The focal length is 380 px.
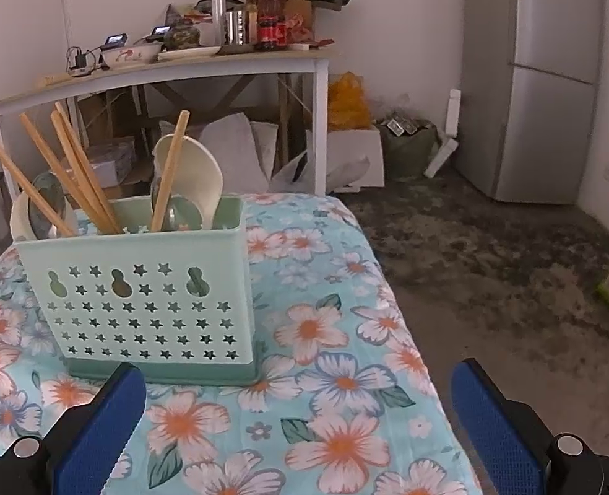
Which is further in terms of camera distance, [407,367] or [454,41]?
[454,41]

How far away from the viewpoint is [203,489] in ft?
0.685

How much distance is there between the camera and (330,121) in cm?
179.4

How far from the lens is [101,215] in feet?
0.880

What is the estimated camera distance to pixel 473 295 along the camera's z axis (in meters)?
1.179

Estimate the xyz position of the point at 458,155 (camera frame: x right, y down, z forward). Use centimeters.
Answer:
(91.8, -55.5, 209.4)

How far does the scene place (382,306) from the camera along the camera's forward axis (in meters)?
0.381

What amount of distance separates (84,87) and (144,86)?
1.142m

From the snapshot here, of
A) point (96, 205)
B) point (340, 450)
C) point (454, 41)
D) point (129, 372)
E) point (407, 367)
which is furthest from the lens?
point (454, 41)

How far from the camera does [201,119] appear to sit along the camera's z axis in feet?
5.665

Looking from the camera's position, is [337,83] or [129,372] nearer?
[129,372]

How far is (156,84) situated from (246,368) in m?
1.861

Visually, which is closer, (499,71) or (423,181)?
(499,71)

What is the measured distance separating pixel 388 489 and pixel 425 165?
2.011 meters

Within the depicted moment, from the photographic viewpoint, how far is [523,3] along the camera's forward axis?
127.3 centimetres

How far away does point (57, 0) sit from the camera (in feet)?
5.502

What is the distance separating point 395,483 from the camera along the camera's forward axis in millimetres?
214

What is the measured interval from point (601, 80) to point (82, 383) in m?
2.413

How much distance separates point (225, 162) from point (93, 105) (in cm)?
76.9

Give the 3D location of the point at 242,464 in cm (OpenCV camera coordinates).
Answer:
(-4.2, 14.8, 22.8)

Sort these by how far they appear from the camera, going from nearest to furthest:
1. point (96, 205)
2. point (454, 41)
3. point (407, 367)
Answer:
point (96, 205)
point (407, 367)
point (454, 41)

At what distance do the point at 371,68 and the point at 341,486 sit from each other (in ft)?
7.035

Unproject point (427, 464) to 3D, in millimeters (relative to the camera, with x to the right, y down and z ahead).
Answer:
(87, 150, 224)
